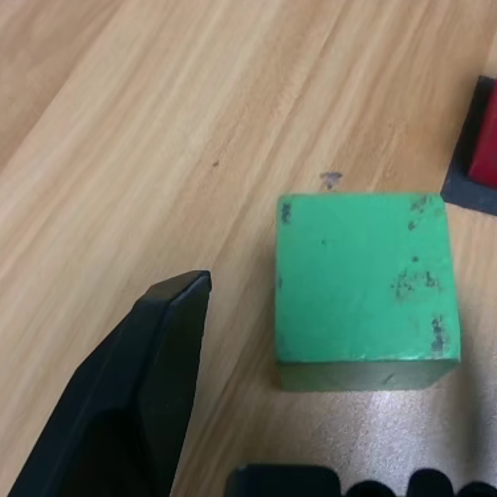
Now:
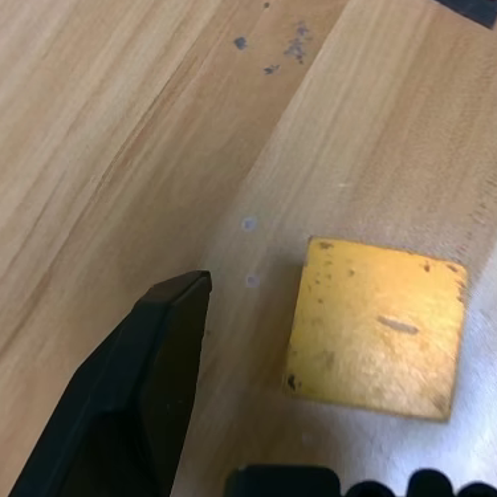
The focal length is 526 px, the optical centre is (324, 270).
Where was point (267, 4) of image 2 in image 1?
hidden
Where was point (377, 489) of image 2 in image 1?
on the gripper
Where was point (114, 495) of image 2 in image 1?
on the gripper
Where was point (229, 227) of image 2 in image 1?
out of view
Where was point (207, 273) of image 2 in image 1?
on the gripper
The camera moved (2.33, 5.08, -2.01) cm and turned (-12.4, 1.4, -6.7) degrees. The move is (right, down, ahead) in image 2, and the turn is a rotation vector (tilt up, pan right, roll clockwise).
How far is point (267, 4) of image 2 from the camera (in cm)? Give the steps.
Same point in image 1: hidden, so can't triangulate
Depth ≈ 17.7 cm
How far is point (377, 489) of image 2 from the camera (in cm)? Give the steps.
Same point in image 1: it moves with the camera, so can't triangulate
Depth ≈ 6.8 cm
